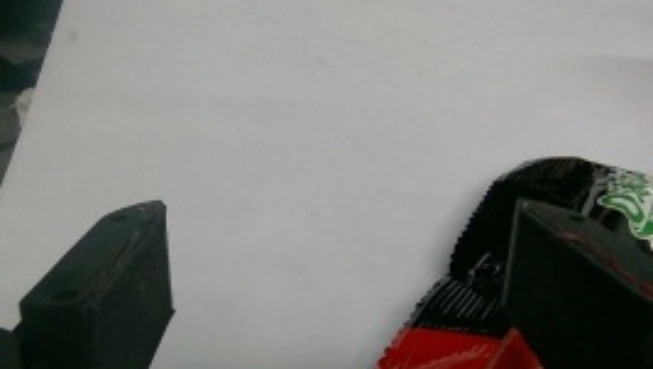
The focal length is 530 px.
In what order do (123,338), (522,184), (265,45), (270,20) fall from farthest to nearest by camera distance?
1. (270,20)
2. (265,45)
3. (522,184)
4. (123,338)

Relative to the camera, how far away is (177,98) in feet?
0.690

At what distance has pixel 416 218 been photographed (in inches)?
7.21

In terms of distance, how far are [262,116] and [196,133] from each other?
0.094ft

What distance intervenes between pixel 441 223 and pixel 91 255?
13.1 centimetres

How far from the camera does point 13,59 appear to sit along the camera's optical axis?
1.273 metres

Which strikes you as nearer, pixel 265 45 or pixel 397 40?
pixel 265 45

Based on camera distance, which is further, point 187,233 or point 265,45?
point 265,45

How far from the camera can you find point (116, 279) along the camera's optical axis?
0.225ft

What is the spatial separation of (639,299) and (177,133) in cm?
16.2

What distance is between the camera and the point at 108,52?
0.228 metres

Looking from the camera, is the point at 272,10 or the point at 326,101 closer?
the point at 326,101

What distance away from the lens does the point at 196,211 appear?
0.550 ft

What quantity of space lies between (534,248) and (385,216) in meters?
0.096

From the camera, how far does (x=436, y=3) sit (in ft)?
1.066

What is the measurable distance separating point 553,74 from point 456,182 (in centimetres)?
11.8

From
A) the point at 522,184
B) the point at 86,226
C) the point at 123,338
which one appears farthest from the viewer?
the point at 522,184

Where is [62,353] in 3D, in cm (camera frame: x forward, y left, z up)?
(6.2, 3.3, -2.1)

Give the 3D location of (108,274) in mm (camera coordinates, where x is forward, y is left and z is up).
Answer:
(68, 29, -12)

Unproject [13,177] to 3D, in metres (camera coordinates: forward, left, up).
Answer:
(0.165, 0.101, 0.002)

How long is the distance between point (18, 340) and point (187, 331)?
7.6cm

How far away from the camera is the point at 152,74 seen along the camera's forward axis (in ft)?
0.725

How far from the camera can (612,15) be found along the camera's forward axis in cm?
35.8
